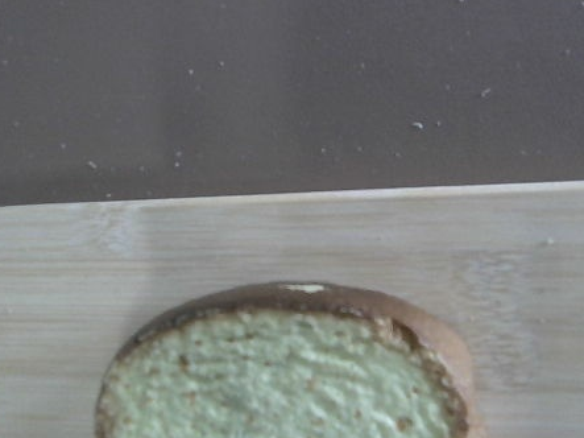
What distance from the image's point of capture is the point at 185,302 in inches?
7.45

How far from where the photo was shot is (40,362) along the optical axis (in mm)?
205

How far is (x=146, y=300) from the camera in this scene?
192 mm

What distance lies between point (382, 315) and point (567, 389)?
55mm

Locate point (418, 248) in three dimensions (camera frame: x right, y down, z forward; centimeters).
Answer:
(3.5, 0.8, 16.8)

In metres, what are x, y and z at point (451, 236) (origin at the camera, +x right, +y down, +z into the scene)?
(0.044, 0.005, 0.165)

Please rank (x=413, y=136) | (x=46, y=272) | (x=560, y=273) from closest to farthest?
(x=560, y=273), (x=413, y=136), (x=46, y=272)

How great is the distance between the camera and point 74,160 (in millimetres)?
212

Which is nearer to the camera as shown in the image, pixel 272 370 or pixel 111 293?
pixel 272 370

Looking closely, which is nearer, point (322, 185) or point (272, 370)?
point (272, 370)

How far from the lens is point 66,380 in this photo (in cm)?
20.3

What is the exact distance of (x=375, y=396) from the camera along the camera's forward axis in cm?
15.5

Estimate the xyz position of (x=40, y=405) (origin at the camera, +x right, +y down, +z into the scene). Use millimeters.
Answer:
(-80, 60, 206)

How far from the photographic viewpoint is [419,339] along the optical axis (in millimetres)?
151

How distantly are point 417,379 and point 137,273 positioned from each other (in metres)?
0.09

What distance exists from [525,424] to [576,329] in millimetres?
30

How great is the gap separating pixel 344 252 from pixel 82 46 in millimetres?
113

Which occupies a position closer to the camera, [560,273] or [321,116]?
[560,273]

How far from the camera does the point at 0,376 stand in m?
0.21

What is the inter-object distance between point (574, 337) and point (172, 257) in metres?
0.12

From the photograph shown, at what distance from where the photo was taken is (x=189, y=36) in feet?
0.64

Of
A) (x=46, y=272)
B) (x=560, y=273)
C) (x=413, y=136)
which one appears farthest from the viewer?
(x=46, y=272)

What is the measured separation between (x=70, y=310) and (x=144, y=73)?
0.08 meters
